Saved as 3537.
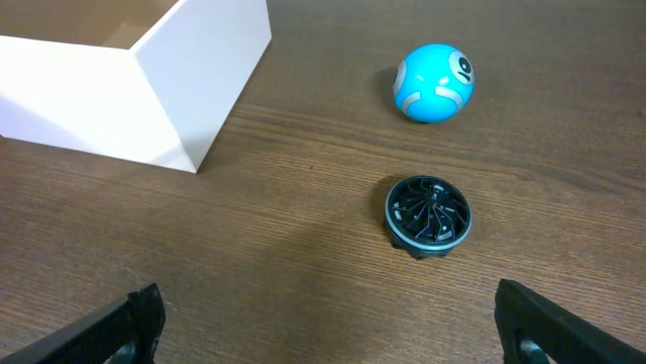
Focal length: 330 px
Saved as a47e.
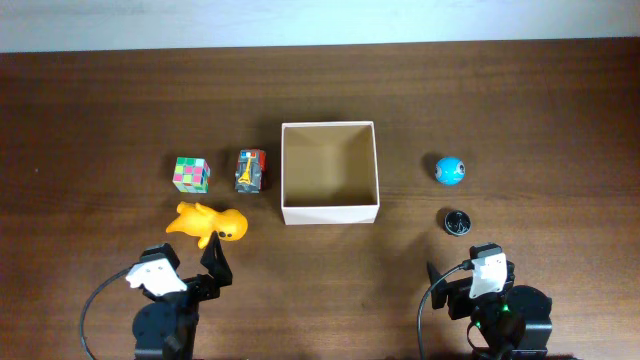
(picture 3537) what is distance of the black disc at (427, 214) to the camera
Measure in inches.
Around 7.9 in.
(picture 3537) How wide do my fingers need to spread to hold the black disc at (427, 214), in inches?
Around 2.1 in.
